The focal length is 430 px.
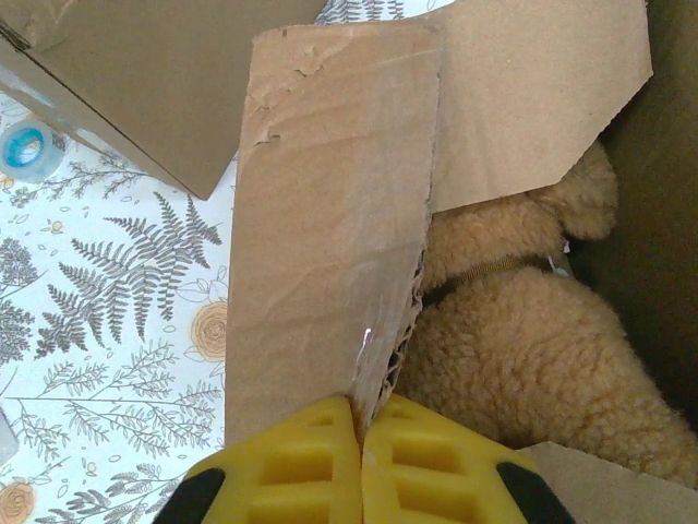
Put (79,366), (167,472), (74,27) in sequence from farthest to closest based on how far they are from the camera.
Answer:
(79,366), (167,472), (74,27)

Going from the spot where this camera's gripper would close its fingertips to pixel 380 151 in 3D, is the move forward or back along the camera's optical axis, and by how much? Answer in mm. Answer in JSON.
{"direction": "forward", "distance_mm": 21}

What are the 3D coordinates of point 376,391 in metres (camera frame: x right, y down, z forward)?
(0.005, 0.025, 0.082)

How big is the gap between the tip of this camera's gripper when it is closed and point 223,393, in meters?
0.215

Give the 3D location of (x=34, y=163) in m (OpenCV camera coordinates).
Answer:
(-0.255, -0.079, 0.336)

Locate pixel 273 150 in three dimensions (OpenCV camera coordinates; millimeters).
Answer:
(-25, -35, 133)

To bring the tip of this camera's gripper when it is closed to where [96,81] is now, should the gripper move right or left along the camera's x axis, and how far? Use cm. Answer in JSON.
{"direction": "left", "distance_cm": 11.8}

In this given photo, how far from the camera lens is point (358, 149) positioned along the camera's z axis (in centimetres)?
12.0

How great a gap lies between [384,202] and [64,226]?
32.0 centimetres

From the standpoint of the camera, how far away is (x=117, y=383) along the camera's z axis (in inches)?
11.51

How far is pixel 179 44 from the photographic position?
0.224 meters

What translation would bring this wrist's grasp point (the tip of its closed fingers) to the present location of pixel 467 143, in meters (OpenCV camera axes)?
(0.036, -0.073, 0.044)

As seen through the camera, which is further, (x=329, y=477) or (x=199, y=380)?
(x=199, y=380)

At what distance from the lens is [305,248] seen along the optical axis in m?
0.120

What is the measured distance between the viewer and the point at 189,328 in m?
0.296

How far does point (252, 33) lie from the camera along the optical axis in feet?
0.911

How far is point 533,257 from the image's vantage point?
164mm

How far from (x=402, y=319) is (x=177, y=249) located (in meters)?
0.264

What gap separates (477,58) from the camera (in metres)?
0.135

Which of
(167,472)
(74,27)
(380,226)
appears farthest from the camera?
(167,472)

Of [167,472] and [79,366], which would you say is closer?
[167,472]

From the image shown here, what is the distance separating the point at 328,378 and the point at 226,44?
235mm

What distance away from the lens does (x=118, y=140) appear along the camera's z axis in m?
0.242

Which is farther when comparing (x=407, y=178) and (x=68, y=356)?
(x=68, y=356)

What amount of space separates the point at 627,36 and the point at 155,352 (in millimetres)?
307

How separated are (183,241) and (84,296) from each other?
0.275 feet
